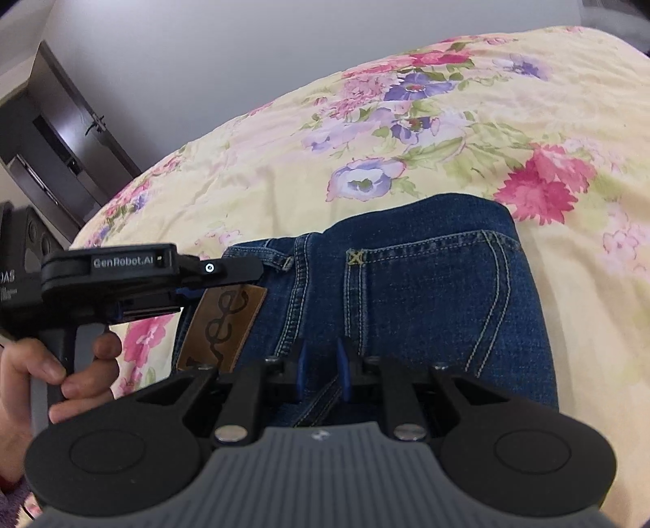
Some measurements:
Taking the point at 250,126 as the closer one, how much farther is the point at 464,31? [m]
0.486 m
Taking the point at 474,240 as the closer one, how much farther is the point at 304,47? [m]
1.213 m
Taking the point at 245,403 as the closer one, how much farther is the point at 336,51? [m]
1.278 m
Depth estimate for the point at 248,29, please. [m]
1.281 m
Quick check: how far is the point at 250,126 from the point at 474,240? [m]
0.587 m
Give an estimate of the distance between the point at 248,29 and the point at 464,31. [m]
1.189 m
